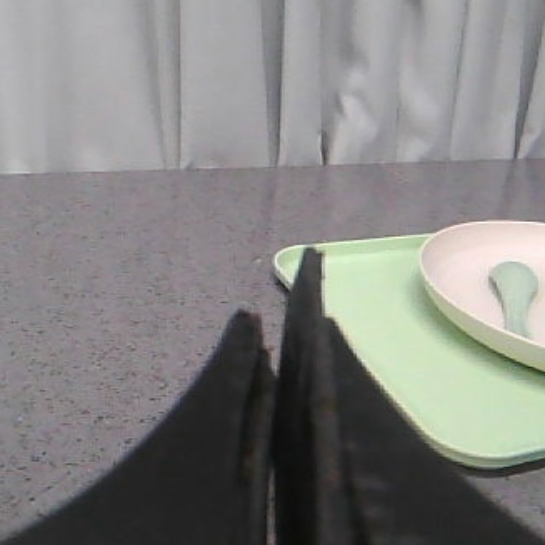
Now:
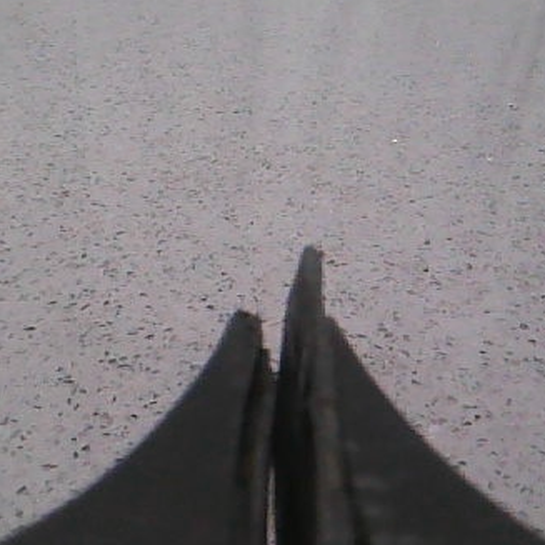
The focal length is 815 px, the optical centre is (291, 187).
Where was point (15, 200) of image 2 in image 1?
out of view
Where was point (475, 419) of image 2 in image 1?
out of view
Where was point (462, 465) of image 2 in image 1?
out of view
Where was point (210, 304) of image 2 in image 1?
out of view
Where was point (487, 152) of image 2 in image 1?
[103, 412]
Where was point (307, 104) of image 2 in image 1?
out of view
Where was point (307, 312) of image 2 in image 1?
on the gripper
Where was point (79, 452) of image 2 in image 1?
out of view
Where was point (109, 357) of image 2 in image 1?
out of view
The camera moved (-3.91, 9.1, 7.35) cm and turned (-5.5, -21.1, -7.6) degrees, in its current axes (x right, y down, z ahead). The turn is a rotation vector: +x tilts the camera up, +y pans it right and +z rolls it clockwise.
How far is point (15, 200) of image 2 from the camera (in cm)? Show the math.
Same point in image 1: out of view, so can't triangulate
Estimated depth ≈ 31.9 cm
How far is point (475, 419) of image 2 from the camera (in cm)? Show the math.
Same point in image 1: out of view, so can't triangulate
Estimated depth ≈ 22.4 cm
